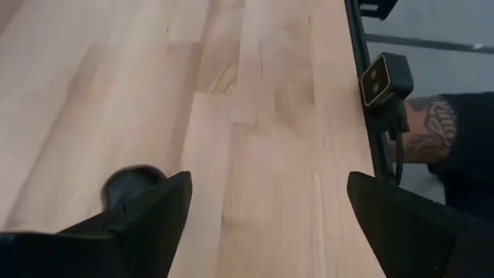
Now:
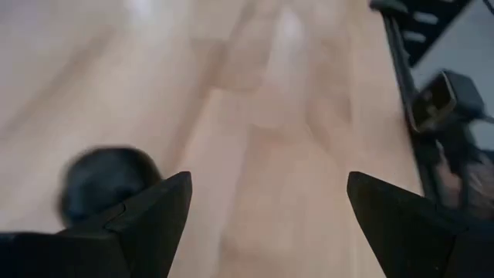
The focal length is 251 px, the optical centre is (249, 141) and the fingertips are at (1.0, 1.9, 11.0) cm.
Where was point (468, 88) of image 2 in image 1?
[402, 69]
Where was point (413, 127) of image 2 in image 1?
[364, 100]
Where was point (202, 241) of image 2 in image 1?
[207, 222]
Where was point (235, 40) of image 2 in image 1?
[206, 40]
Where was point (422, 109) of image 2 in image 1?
[369, 86]
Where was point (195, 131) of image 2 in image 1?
[187, 134]
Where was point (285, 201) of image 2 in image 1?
[267, 181]
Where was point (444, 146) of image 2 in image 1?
[386, 117]
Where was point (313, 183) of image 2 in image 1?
[288, 162]
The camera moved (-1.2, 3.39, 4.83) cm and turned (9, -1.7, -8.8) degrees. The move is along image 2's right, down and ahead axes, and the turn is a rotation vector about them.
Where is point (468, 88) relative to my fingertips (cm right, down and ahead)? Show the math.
In image 1: (402, 69)
Lens distortion: small
Without the rotation = (402, 69) rotated by (-9, 1.7, 8.8) degrees = (415, 133)
Disparity in x = 415 - 468 = -53 px
Pixels from centre = 415 - 249 = 166 px
Depth = (focal length * move right - pixels from centre * move ahead) / disparity = (251 * (-1.2) - 166 * 4.83) / (-53) = (-301.2 - 801.78) / (-53) = -1102.98 / (-53) = 20.8 cm
Right of the camera ≈ 18.5 cm
Down from the camera ≈ -4.5 cm
Offset = (right, down, depth) - fingertips = (18.5, -4.5, 20.8) - (1.0, 1.9, 11.0) = (17.5, -6.4, 9.8) cm
Between the fingers? no
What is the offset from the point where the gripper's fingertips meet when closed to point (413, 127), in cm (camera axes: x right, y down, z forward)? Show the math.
In image 1: (364, 100)
Lens distortion: small
Without the rotation = (364, 100) rotated by (-9, 1.7, 8.8) degrees = (374, 158)
Disparity in x = 374 - 413 = -39 px
Pixels from centre = 374 - 249 = 125 px
Depth = (focal length * move right - pixels from centre * move ahead) / disparity = (251 * (-1.2) - 125 * 4.83) / (-39) = (-301.2 - 603.75) / (-39) = -904.95 / (-39) = 23.2 cm
Right of the camera ≈ 15.4 cm
Down from the camera ≈ -1.4 cm
Offset = (right, down, depth) - fingertips = (15.4, -1.4, 23.2) - (1.0, 1.9, 11.0) = (14.4, -3.3, 12.2) cm
Between the fingers? no
